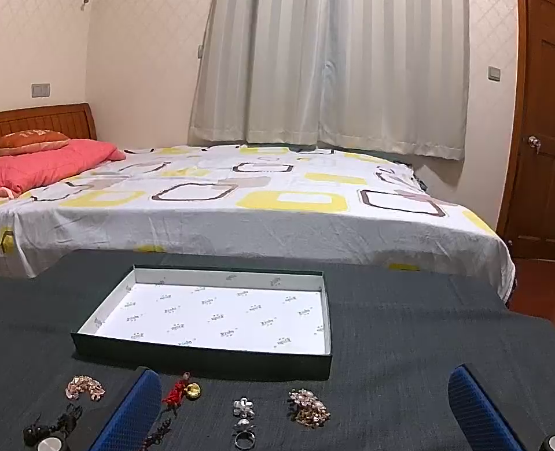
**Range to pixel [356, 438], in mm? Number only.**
279

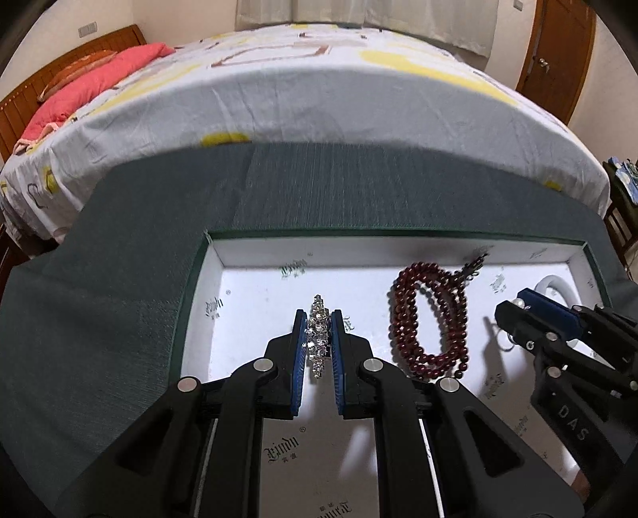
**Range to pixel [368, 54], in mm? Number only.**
299

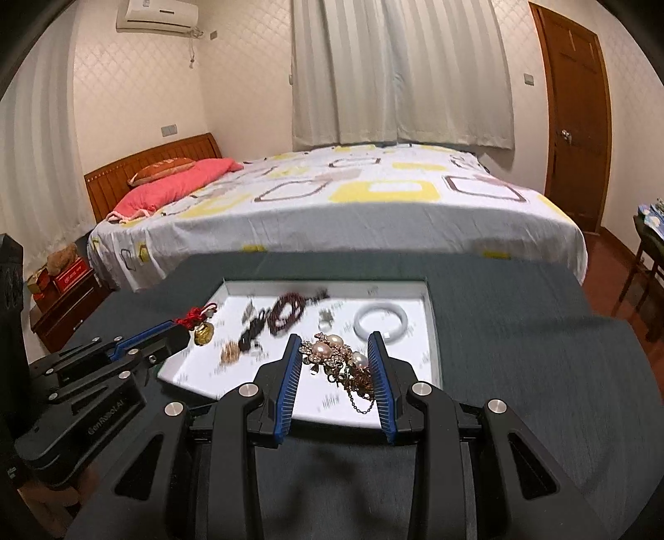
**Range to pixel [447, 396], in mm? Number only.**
72

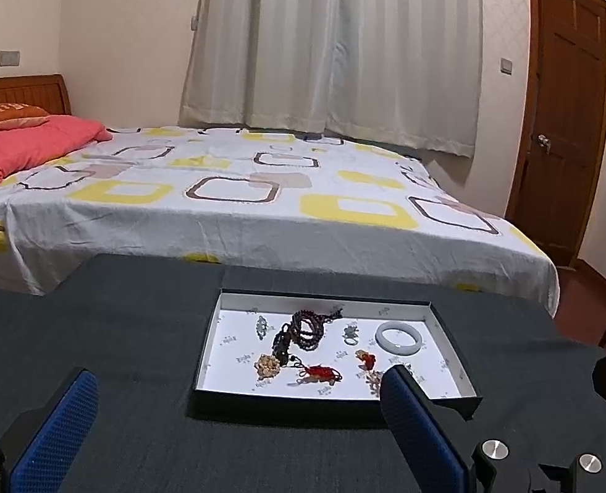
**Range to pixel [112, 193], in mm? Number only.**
823

